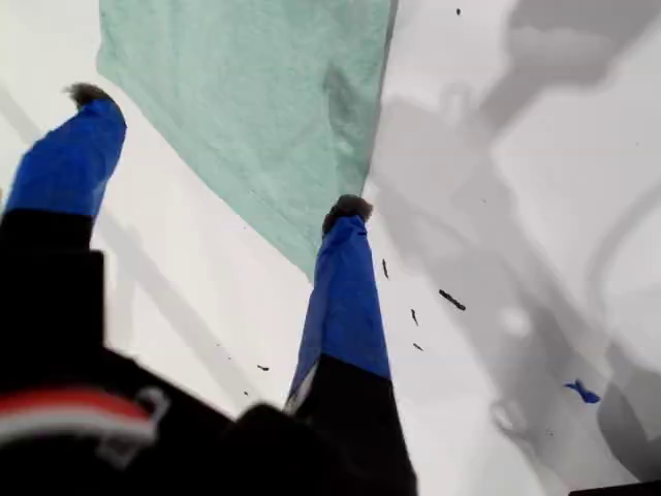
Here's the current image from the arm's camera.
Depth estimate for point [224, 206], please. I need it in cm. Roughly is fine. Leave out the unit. 35
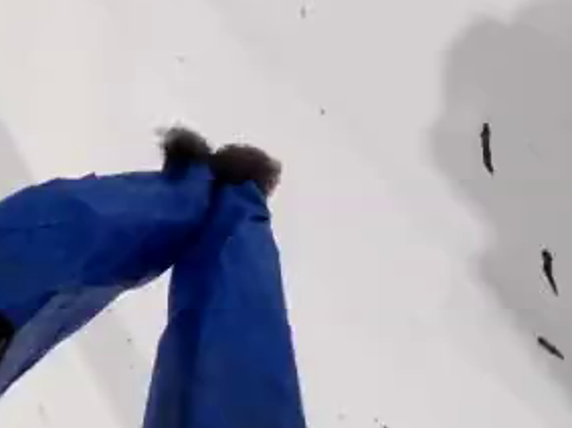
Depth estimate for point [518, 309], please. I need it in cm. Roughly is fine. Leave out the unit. 23
